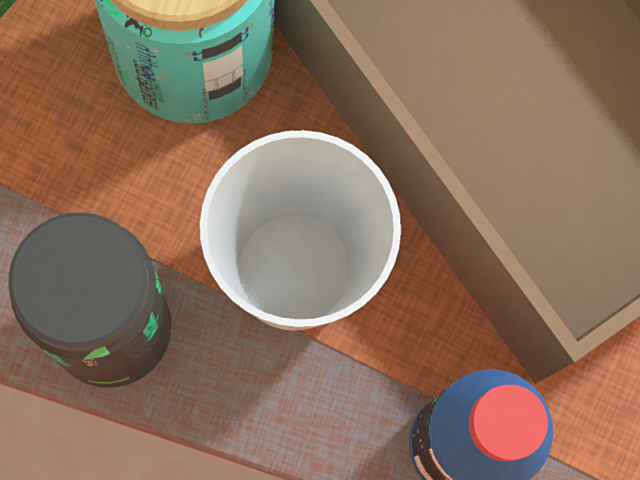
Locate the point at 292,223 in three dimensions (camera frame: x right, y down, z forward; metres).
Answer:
(-0.014, -0.008, 0.712)

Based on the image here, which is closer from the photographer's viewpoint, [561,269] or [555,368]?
[555,368]

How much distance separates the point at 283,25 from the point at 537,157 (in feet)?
0.490

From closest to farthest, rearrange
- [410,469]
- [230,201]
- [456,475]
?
[456,475] → [230,201] → [410,469]

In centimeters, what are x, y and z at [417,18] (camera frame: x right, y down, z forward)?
(5.2, -11.8, 74.0)

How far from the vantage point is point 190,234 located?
712mm

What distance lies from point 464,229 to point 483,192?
0.258 feet

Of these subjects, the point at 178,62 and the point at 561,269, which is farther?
the point at 561,269

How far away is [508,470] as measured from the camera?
582 mm

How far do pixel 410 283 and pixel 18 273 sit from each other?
8.80 inches

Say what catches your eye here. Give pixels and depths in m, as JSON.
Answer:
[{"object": "cup", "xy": [300, 229], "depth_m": 0.712}]

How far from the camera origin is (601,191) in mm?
724

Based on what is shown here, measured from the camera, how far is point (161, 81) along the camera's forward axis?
658mm

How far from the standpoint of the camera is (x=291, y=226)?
712 millimetres

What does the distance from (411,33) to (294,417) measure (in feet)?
0.696

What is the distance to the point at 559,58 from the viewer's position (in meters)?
0.738

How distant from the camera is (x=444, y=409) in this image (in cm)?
59.6

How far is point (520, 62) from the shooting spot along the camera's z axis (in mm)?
737
